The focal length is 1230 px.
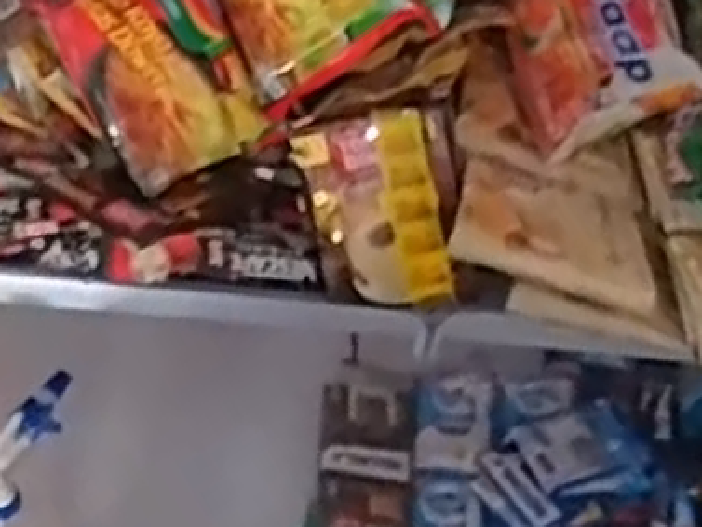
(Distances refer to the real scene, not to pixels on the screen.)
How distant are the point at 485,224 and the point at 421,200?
0.042 metres

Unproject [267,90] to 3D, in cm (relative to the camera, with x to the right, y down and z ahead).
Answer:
(-4.8, -9.9, 69.8)

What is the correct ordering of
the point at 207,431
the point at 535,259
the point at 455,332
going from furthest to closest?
the point at 207,431
the point at 455,332
the point at 535,259

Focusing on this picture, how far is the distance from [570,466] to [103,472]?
15.34 inches

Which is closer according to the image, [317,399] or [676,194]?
[676,194]

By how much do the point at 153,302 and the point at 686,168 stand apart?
31.6cm

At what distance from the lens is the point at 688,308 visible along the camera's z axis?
2.283 ft

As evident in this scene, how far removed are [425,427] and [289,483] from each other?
134mm

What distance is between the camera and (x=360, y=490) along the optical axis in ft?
3.387

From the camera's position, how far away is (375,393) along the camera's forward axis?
3.580 feet

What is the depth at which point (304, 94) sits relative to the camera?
69.4 cm

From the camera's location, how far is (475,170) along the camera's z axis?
0.689 meters

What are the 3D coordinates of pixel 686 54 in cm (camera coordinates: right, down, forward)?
(18.5, -11.6, 68.6)

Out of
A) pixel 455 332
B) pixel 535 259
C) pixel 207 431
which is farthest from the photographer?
pixel 207 431

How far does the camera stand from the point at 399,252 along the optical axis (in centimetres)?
69.2

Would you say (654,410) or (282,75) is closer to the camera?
(282,75)

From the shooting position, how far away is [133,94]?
2.214 feet

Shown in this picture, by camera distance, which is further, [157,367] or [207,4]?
[157,367]

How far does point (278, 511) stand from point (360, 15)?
0.499 metres

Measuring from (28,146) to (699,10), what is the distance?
41.5 cm

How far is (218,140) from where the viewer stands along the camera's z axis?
2.264ft

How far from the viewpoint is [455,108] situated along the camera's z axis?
72.4 cm

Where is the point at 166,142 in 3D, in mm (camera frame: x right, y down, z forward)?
(-103, -68, 682)
